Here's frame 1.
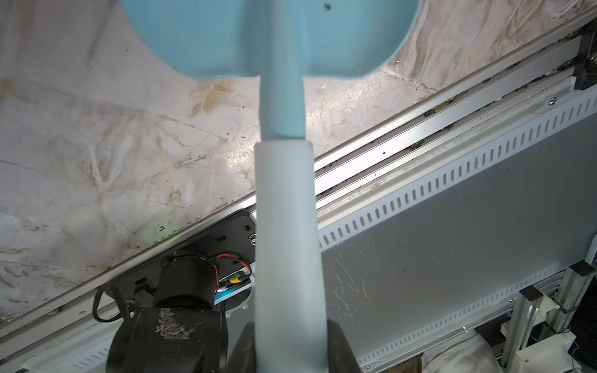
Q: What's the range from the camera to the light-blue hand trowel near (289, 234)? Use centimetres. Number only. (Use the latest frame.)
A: 6.5
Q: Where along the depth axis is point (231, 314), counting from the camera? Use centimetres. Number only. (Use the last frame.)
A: 36.3
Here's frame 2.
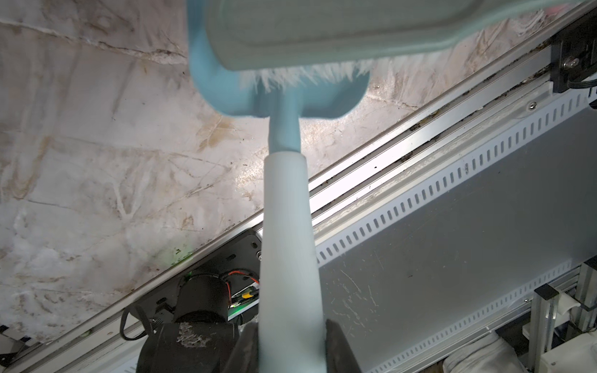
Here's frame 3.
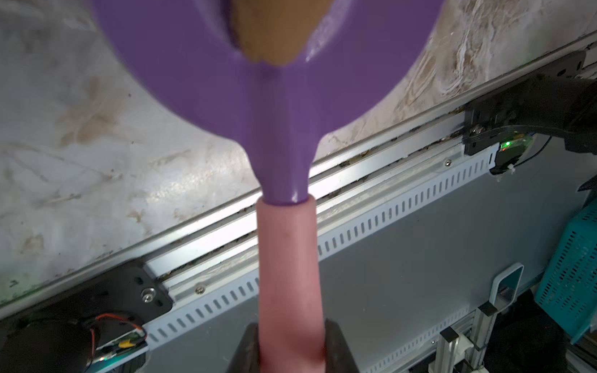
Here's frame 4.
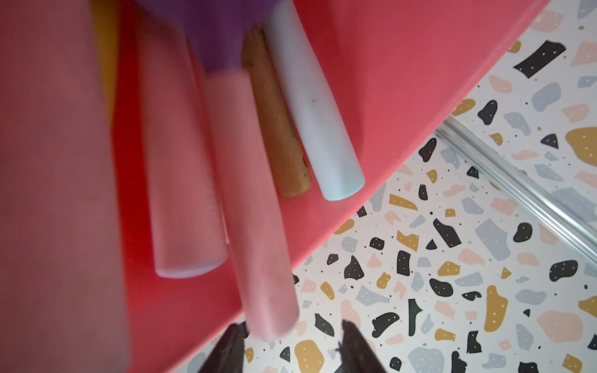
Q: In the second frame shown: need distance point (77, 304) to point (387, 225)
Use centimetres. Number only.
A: 42.7
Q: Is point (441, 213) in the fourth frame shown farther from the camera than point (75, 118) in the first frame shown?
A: yes
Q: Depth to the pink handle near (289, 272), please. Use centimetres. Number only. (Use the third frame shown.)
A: 6.7
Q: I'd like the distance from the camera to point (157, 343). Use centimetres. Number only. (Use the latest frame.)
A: 8.0
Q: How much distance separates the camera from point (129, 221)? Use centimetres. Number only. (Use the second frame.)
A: 27.1
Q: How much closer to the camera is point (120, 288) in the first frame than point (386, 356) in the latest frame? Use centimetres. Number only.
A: 16.4
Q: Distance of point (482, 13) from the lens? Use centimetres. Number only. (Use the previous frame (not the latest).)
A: 27.3
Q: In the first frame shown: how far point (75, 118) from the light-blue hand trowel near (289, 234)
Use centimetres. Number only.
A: 24.3
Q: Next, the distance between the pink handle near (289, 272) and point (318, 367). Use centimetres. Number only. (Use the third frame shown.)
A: 3.2
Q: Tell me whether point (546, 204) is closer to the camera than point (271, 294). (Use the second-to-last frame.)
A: no
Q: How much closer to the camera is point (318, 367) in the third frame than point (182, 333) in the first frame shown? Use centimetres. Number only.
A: 13.7
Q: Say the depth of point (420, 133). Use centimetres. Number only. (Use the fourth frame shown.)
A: 13.8
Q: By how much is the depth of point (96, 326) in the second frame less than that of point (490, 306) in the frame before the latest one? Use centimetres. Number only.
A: 25.6
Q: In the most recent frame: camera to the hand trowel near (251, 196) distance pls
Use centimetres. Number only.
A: 8.5
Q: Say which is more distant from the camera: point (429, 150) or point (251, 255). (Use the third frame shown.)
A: point (429, 150)
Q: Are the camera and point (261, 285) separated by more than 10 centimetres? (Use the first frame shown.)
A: no
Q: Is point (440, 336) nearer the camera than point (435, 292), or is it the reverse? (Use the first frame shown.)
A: point (435, 292)
